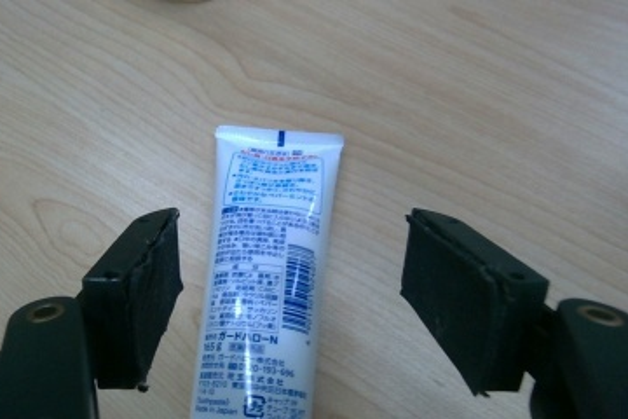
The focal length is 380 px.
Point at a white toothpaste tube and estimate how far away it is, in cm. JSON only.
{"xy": [276, 164], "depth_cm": 17.3}
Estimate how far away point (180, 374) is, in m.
0.151
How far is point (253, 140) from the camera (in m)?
0.183
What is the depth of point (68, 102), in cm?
20.7
